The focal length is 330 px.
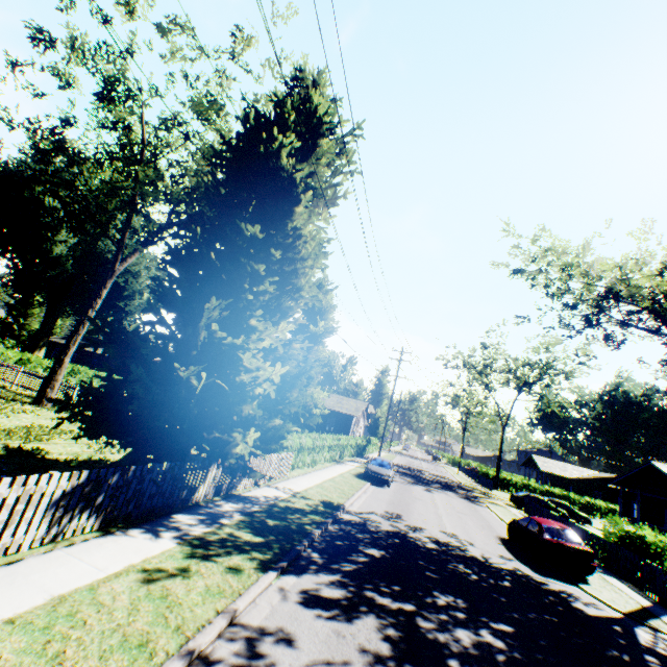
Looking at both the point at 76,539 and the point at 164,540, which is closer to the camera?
the point at 76,539

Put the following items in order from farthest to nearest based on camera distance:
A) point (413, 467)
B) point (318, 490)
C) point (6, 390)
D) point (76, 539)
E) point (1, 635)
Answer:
point (413, 467)
point (6, 390)
point (318, 490)
point (76, 539)
point (1, 635)

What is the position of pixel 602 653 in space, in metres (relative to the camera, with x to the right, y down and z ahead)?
(6.15, 7.31, 7.61)

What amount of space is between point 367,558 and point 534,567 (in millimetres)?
8464

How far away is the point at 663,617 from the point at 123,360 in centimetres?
1902

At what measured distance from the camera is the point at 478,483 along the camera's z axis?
161 feet

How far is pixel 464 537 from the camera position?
1496 centimetres

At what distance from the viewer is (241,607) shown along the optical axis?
5.61 m

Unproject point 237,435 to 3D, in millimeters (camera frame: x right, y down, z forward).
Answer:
(-2597, 2737, 8984)

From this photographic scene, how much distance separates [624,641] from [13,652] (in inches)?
507

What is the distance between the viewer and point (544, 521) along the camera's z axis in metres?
14.8

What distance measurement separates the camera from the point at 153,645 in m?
4.31

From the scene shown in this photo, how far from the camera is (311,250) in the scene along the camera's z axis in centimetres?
1095

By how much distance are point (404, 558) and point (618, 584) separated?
10837 mm

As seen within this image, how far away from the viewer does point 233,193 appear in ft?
37.3

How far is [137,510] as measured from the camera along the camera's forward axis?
7793 millimetres

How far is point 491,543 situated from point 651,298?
18235 mm

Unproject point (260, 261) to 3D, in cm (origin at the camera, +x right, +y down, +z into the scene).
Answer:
(-222, -219, 1009)

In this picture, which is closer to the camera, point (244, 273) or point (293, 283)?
point (244, 273)

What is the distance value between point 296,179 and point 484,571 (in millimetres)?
14188

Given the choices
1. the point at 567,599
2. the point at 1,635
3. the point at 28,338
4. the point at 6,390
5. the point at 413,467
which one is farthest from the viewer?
the point at 28,338

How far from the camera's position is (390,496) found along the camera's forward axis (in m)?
19.9
